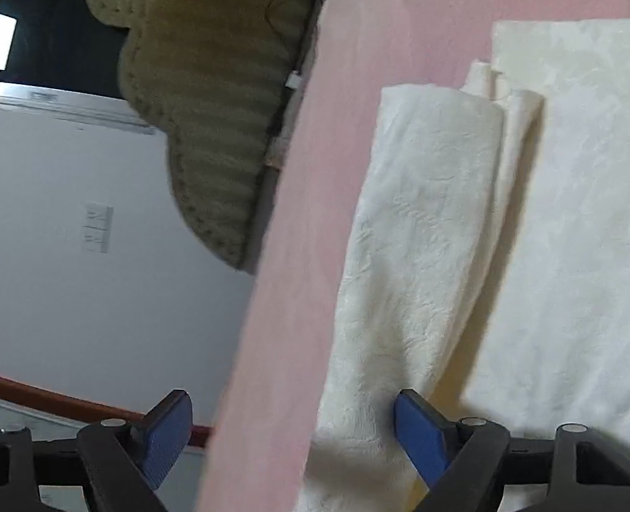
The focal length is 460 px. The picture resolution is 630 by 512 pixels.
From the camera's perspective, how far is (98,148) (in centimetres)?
143.8

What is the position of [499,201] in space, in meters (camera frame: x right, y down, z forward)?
(0.066, -0.020, 0.155)

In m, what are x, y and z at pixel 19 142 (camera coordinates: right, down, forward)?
(-1.061, -0.437, 1.380)

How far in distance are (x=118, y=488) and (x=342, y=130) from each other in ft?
1.446

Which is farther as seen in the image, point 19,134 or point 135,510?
point 19,134

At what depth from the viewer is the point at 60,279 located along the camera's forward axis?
1.562 m

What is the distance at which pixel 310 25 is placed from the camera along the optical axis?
1334mm

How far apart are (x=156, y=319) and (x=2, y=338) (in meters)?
0.718

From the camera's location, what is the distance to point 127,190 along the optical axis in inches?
58.90

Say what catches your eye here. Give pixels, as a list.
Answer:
- pants (605, 219)

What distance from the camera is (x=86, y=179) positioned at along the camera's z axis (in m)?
1.464

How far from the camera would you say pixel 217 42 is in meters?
1.321

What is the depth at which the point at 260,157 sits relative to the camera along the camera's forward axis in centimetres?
146.5

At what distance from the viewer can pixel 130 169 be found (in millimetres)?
1475

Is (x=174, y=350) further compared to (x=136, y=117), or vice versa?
(x=174, y=350)

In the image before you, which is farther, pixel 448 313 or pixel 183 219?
pixel 183 219

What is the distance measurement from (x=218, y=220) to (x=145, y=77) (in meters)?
0.544

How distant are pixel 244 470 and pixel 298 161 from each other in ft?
1.448
